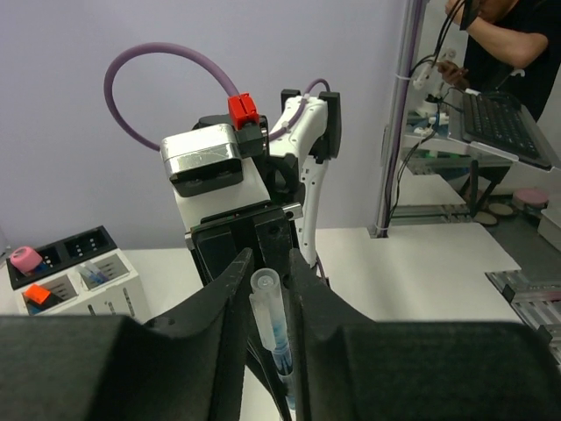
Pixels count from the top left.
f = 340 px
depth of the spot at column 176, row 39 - 0.700 m.
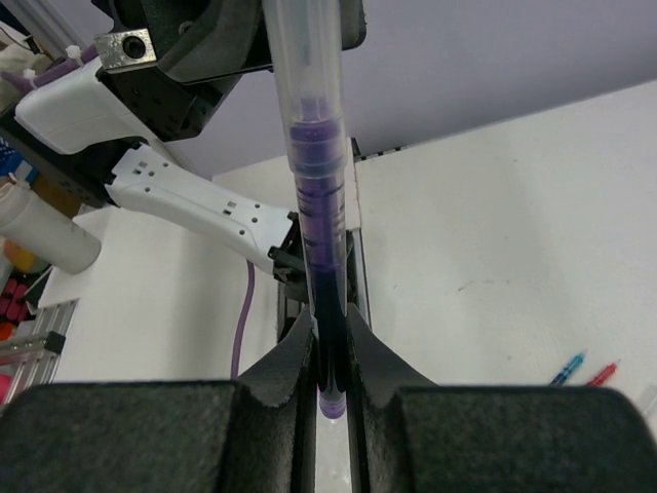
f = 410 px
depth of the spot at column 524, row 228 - 0.508 m.
